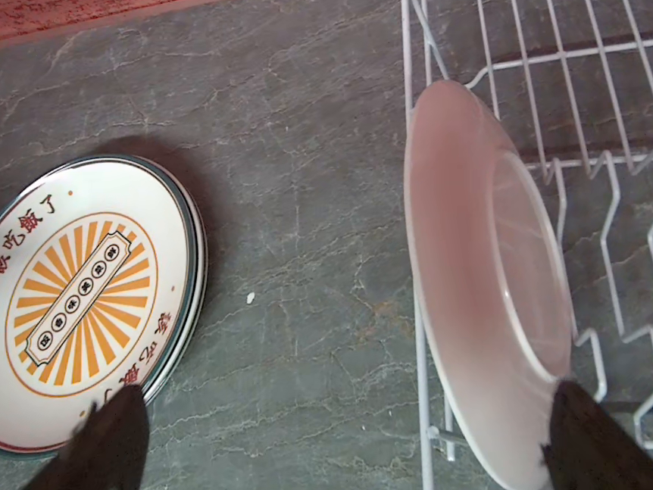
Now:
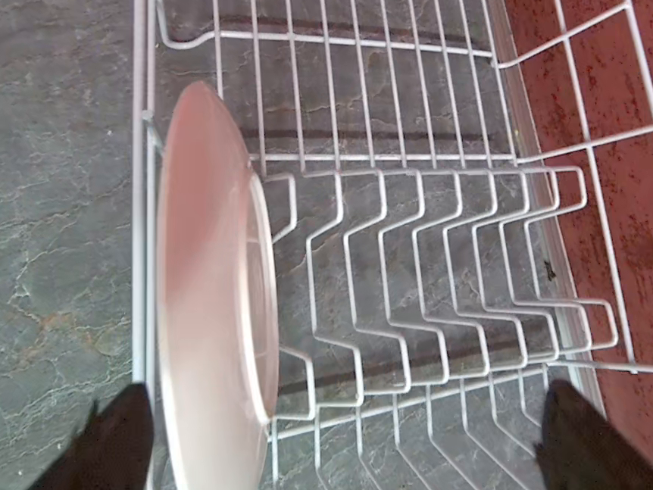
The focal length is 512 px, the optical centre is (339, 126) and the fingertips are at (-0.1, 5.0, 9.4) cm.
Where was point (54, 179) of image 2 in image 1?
[376, 201]
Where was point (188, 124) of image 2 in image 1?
[428, 106]
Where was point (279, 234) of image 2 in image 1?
[572, 241]
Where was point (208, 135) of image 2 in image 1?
[450, 113]
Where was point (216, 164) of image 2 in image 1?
[461, 130]
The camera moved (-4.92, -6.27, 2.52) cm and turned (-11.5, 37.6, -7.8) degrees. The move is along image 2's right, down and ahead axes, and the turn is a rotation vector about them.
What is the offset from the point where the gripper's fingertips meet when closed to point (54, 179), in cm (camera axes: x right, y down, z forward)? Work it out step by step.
Match in image 1: (376, 201)
Lens distortion: small
With the camera's turn undone = (376, 201) rotated by (11.5, -37.6, 7.8) degrees = (-4, 77)
Parallax in y = 77 - 179 = -102 px
Pixels from centre = 77 - 126 = -49 px
Depth = (focal length * move down - pixels from centre * move ahead) / parallax = (512 * (-6.27) - (-49) * 2.52) / (-102) = (-3210.24 - (-123.48)) / (-102) = -3086.76 / (-102) = 30.3 cm
Right of the camera = (x - centre x) * depth / focal length = (54 - 339) * 30.3 / 512 = -16.9 cm
Down from the camera = (y - centre y) * depth / focal length = (179 - 126) * 30.3 / 512 = 3.1 cm
Offset = (right, down, depth) - fingertips = (-16.9, 3.1, 30.3) - (-0.1, 5.0, 9.4) = (-16.8, -1.9, 20.9) cm
Would closing now pinch that exact spot? no
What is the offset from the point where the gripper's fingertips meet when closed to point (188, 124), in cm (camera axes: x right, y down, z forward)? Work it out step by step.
Match in image 1: (428, 106)
Lens distortion: small
With the camera's turn undone = (428, 106) rotated by (11.5, -37.6, 7.8) degrees = (78, -23)
Parallax in y = -23 - 124 = -147 px
Pixels from centre = -23 - 126 = -149 px
Depth = (focal length * move down - pixels from centre * move ahead) / parallax = (512 * (-6.27) - (-149) * 2.52) / (-147) = (-3210.24 - (-375.48)) / (-147) = -2834.76 / (-147) = 19.3 cm
Right of the camera = (x - centre x) * depth / focal length = (188 - 339) * 19.3 / 512 = -5.7 cm
Down from the camera = (y - centre y) * depth / focal length = (124 - 126) * 19.3 / 512 = -0.1 cm
Offset = (right, down, depth) - fingertips = (-5.7, -0.1, 19.3) - (-0.1, 5.0, 9.4) = (-5.6, -5.1, 9.9) cm
Would closing now pinch that exact spot? no
